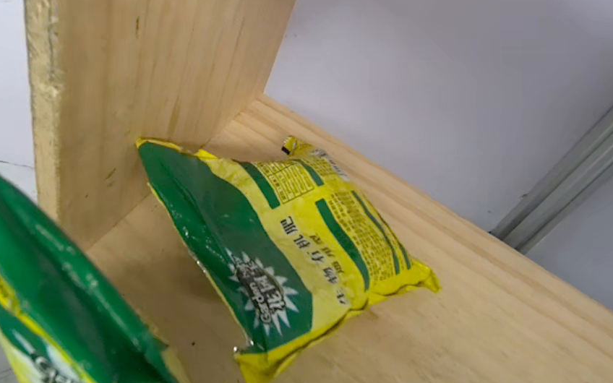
pixel (140, 144) range from camera:
21.6 cm
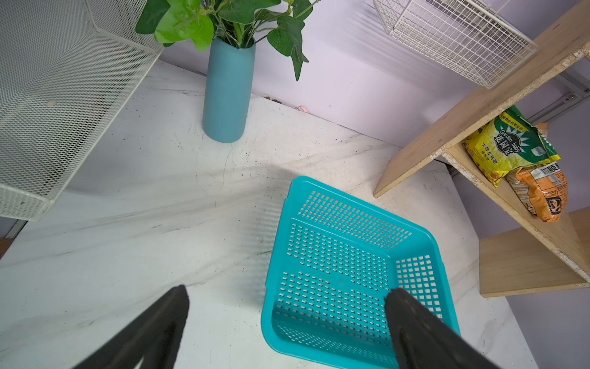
pixel (173, 214) range from camera:
38.1 cm
